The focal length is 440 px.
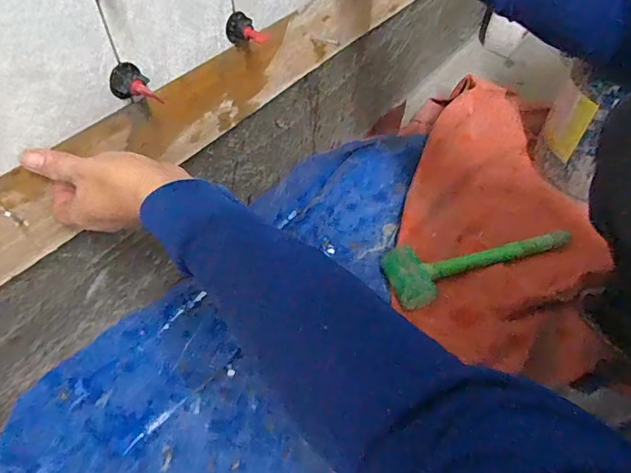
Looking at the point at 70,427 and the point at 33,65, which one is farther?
the point at 70,427

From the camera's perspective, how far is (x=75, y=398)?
57.1 cm

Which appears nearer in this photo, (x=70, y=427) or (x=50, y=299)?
(x=50, y=299)

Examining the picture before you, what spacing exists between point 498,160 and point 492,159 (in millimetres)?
13

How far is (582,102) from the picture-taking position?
0.79 meters

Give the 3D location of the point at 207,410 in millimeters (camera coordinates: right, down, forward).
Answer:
(-154, 248, 619)

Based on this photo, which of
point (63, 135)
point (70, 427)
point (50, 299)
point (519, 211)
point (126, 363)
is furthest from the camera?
point (519, 211)

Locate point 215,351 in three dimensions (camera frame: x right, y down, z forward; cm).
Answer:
(-15.1, 17.5, 65.7)

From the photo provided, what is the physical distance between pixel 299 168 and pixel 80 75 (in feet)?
1.51

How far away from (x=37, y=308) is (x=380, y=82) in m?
0.72

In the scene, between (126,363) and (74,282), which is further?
(126,363)

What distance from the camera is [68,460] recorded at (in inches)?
21.44

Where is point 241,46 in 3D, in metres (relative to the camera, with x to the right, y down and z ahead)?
(-0.088, -0.224, 0.510)

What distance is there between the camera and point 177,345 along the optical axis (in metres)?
0.66

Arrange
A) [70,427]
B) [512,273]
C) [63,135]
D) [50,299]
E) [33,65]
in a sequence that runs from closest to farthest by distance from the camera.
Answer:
[33,65]
[63,135]
[50,299]
[70,427]
[512,273]

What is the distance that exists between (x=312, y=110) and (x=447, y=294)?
1.261 ft

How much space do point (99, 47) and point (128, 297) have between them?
34.2 centimetres

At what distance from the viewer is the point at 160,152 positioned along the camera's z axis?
1.604ft

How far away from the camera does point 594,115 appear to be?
77.6 cm

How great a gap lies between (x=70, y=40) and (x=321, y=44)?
373 mm

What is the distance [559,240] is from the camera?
0.80 meters

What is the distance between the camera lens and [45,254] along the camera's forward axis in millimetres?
438

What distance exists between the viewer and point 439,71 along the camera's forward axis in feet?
3.94
